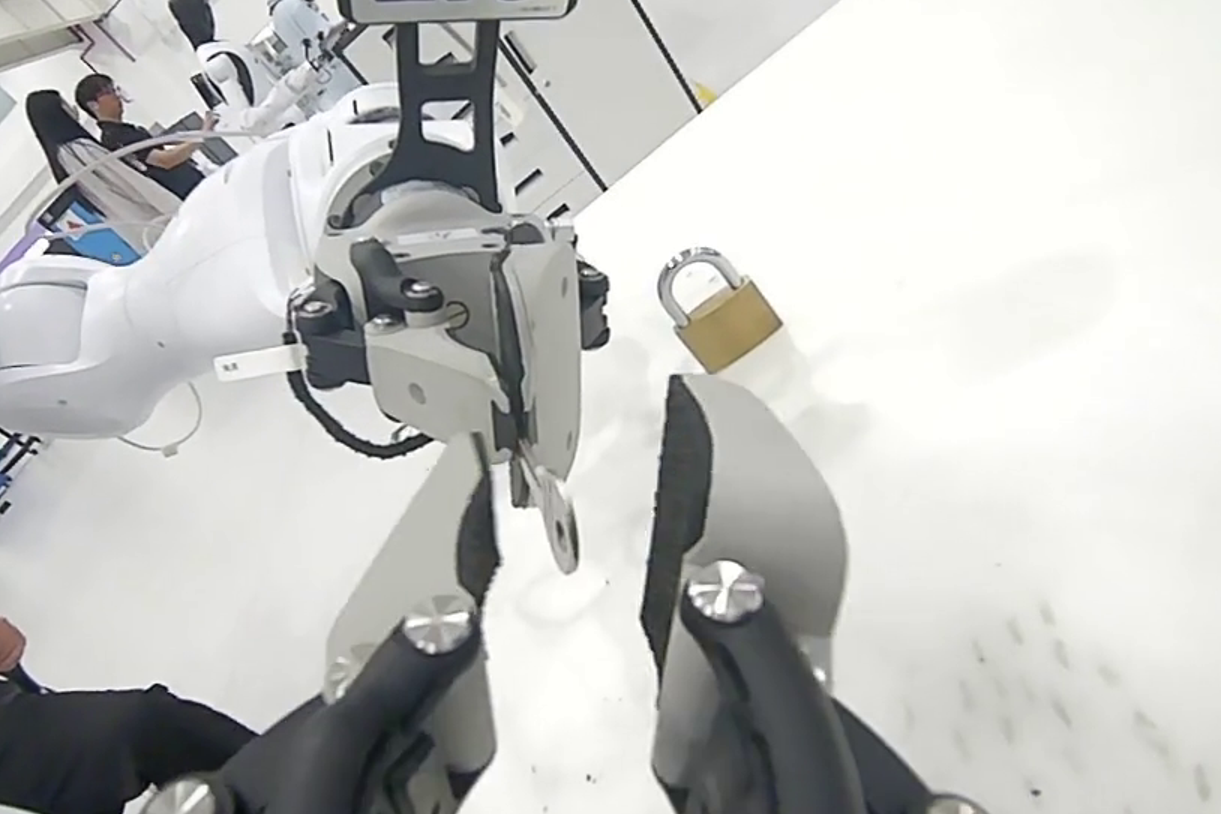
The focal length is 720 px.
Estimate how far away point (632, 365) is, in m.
0.43
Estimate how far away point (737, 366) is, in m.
0.37
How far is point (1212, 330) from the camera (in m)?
0.21
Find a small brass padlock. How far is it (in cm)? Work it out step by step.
Pixel: (722, 330)
Opposite edges: (676, 331), (746, 278)
Size in pixels = √((746 − 676)² + (331 − 278)²) = 88 px
Physical size ≈ 4.2 cm
Depth = focal length × physical size ÷ size in pixels = 720 × 4.2 ÷ 88 = 34.4 cm
